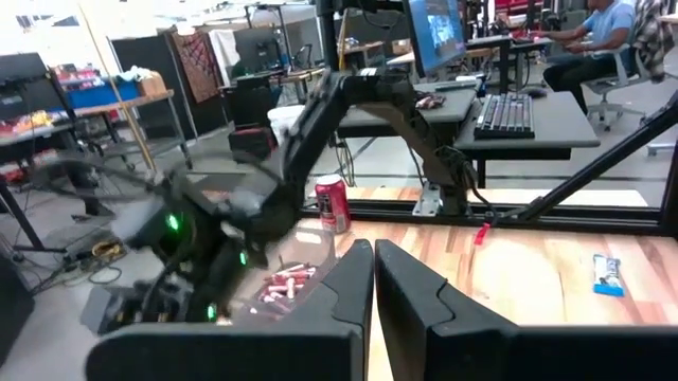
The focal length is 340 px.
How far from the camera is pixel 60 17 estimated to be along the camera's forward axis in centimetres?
391.9

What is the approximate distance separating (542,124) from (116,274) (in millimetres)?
2807

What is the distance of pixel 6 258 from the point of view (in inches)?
85.74

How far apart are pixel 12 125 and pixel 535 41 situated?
15.340 ft

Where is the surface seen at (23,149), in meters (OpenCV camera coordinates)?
(-2.457, -0.340, 2.623)

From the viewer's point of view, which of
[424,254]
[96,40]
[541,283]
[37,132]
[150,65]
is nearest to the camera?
[541,283]

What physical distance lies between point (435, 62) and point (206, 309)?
959 mm

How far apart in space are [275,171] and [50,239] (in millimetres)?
3640

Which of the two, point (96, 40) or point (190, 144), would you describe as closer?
point (96, 40)

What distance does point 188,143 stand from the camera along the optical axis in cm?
540.3

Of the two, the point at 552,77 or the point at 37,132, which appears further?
the point at 552,77

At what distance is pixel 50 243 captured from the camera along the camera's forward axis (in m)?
2.91

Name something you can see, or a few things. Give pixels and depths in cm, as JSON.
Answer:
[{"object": "soda can", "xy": [334, 201], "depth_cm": 73.4}]

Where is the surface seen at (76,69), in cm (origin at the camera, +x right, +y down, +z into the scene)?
(-323.6, -151.9, 414.0)

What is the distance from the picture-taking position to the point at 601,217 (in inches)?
24.99

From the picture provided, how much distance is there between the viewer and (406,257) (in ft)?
0.30

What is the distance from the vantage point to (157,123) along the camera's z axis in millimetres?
4542

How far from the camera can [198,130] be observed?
18.481ft
